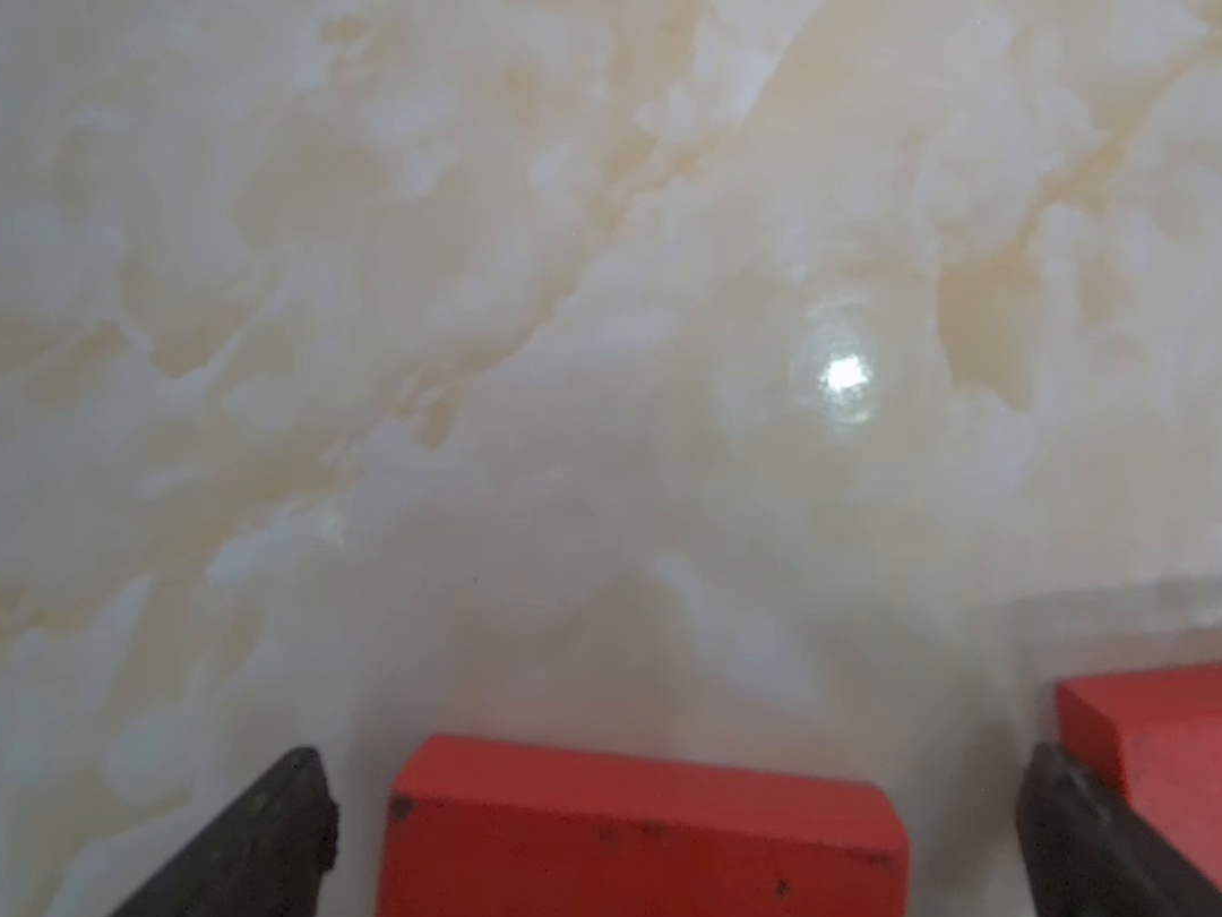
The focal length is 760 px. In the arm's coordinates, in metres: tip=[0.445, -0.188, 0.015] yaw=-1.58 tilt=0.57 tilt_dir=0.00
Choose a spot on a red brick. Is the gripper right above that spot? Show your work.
Red brick: pixel (640, 913)
Spot straight below the gripper: (680, 793)
Error right in the image ≈ -0.004 m
Error up in the image ≈ -0.008 m
Image right, in the arm's axes = (cos(yaw), sin(yaw)) = (cos(-1.58), sin(-1.58)) = (-0.009, -1.000)
Image up, in the arm's axes = (-sin(yaw), cos(yaw)) = (1.000, -0.009)
Move = error right · image right + error up · image up = -0.004 · (-0.009, -1.000) + (-0.008) · (1.000, -0.009) = (-0.008, 0.004) m
New position = tip + move = (0.445, -0.188) + (-0.008, 0.004) = (0.437, -0.184) m
Length of the move = √((-0.008)² + 0.004²) = 0.009 m
Lined up (within 0.02 m)? 0.009 < 0.02, so yes
